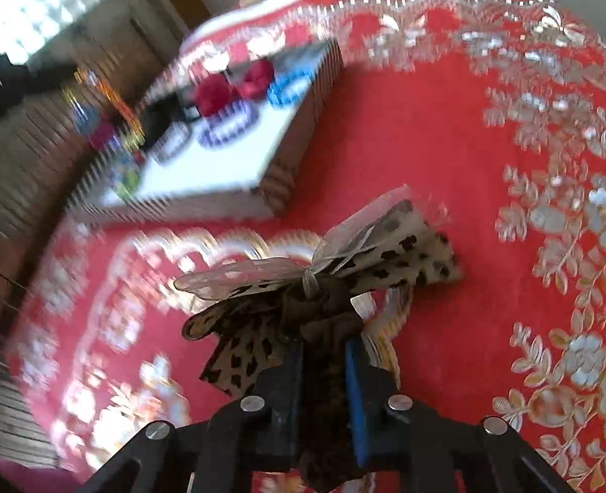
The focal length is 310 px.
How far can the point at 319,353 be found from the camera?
114mm

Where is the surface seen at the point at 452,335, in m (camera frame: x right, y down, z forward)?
(0.071, 0.042, 0.132)

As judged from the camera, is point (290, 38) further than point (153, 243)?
Yes

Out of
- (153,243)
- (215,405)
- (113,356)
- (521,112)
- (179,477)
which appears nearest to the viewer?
(179,477)

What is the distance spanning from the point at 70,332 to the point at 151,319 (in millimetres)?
148

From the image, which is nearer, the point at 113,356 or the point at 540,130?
the point at 540,130

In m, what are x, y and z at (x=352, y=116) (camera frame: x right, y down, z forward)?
(0.041, -0.112, 0.247)

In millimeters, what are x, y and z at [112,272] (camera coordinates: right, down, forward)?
(-193, 23, 269)

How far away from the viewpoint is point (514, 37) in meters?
0.242

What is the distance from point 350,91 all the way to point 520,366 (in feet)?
0.879

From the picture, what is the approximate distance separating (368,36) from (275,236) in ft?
1.053

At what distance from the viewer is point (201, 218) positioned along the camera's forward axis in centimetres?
23.3

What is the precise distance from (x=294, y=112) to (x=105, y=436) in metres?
0.291

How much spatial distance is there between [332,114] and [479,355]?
0.224 meters

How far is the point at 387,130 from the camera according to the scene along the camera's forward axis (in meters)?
0.222

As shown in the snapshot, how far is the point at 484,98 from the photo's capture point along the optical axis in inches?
8.12

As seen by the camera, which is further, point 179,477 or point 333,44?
point 333,44

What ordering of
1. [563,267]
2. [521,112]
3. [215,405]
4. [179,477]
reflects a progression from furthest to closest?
[521,112] → [215,405] → [563,267] → [179,477]

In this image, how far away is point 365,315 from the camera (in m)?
0.154

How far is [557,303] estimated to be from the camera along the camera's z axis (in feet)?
0.378

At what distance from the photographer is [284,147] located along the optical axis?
20.5 cm

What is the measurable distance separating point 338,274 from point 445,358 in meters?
0.065

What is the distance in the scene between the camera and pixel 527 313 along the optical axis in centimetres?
12.0
